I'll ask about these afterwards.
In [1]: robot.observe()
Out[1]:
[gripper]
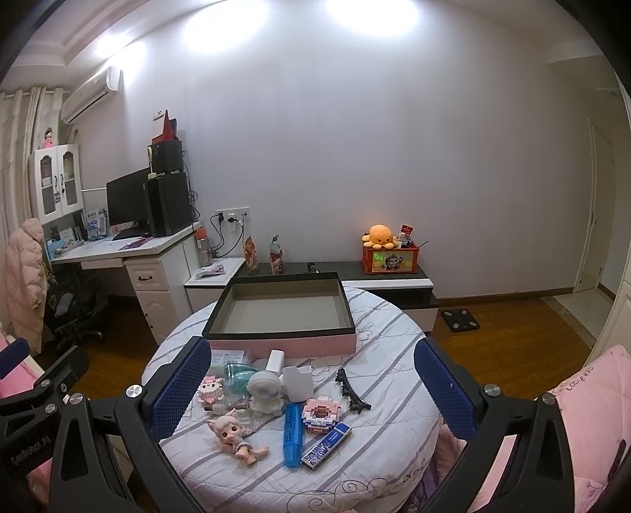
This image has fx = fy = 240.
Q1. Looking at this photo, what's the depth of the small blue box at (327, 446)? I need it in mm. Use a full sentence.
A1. The camera sees the small blue box at (327, 446) at a depth of 250 mm.

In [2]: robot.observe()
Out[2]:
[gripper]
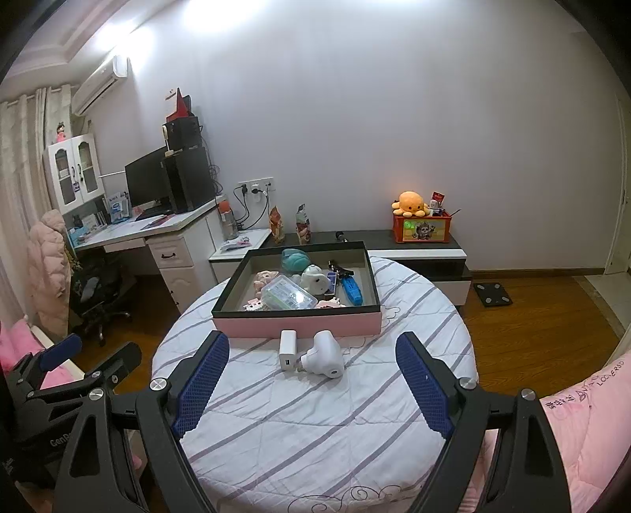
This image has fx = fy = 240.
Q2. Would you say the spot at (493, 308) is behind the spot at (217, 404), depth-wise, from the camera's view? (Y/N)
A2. Y

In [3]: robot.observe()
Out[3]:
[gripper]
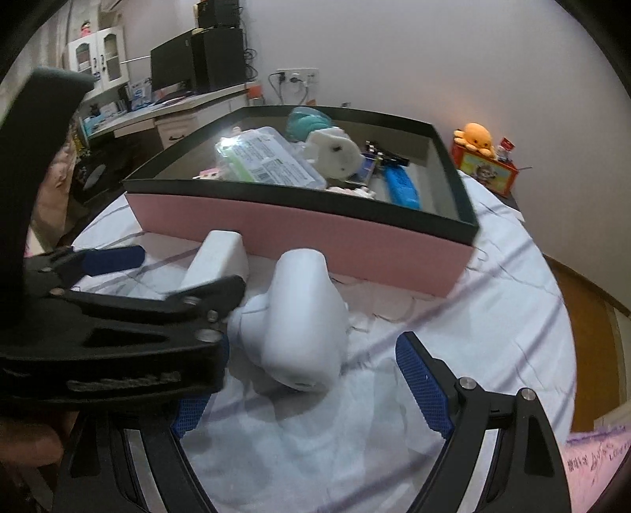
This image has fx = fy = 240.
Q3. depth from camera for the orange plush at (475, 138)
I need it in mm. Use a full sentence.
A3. The orange plush at (475, 138) appears at a camera distance of 747 mm.

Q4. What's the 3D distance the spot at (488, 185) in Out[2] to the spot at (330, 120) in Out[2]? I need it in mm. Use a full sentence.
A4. A string stretched from the spot at (488, 185) in Out[2] to the spot at (330, 120) in Out[2] would measure 1095 mm.

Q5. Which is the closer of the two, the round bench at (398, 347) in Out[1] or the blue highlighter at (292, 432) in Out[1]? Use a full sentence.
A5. The nearer to the camera, of the round bench at (398, 347) in Out[1] and the blue highlighter at (292, 432) in Out[1], is the blue highlighter.

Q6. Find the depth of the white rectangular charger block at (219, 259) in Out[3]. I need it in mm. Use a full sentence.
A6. The distance between the lens and the white rectangular charger block at (219, 259) in Out[3] is 127 mm.

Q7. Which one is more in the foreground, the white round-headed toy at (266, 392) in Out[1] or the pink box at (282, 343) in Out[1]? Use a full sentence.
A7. Of the white round-headed toy at (266, 392) in Out[1] and the pink box at (282, 343) in Out[1], the camera is closer to the white round-headed toy.

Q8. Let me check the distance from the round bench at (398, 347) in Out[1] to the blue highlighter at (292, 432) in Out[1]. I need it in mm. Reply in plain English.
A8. Straight-line distance, the round bench at (398, 347) in Out[1] to the blue highlighter at (292, 432) in Out[1]: 256 mm.

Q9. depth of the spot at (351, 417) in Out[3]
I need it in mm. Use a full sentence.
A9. Relative to the camera, the spot at (351, 417) in Out[3] sits at a depth of 103 mm.

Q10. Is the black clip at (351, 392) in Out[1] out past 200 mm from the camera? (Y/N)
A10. Y

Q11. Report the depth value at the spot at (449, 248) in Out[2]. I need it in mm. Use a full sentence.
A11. The scene depth at the spot at (449, 248) in Out[2] is 1201 mm.

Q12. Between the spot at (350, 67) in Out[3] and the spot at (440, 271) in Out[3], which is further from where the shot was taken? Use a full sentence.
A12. Between the spot at (440, 271) in Out[3] and the spot at (350, 67) in Out[3], the greater distance from the camera belongs to the spot at (350, 67) in Out[3].

